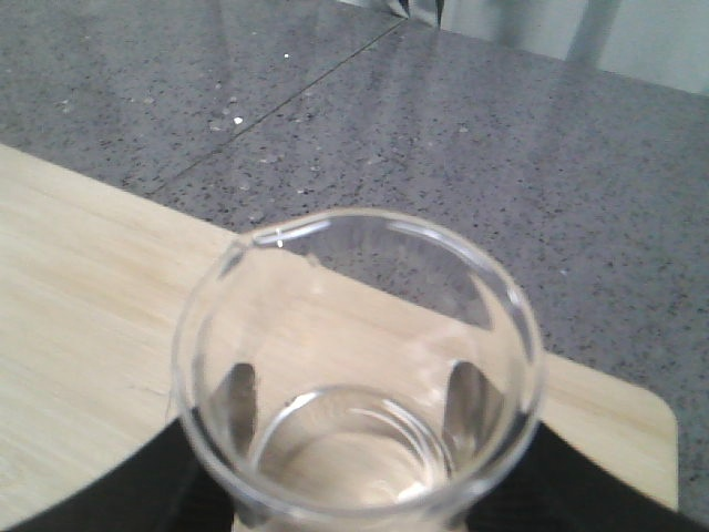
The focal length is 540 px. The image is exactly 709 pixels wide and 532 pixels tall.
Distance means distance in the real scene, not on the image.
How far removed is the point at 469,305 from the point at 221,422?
48 mm

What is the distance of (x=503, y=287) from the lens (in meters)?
0.13

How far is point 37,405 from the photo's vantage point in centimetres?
13.8

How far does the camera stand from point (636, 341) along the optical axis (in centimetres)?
20.0

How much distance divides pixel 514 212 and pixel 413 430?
0.19m

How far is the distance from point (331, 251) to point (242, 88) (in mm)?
268

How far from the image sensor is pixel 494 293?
0.11 meters

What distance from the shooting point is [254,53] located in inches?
14.58

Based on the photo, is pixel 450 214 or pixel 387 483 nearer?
pixel 387 483

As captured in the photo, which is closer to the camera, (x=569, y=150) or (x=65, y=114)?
(x=65, y=114)

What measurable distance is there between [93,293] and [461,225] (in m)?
0.15

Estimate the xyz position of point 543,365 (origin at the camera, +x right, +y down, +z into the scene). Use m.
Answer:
(0.035, 0.021, 0.104)

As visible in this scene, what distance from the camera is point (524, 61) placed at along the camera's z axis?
1.356 feet

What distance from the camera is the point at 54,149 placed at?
25.7 cm

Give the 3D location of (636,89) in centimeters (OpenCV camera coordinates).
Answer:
(19.9, -11.9, 39.3)

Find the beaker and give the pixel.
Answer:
(361, 367)

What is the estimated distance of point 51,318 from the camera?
0.16 metres

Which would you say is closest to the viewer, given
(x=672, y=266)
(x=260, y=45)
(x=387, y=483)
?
(x=387, y=483)
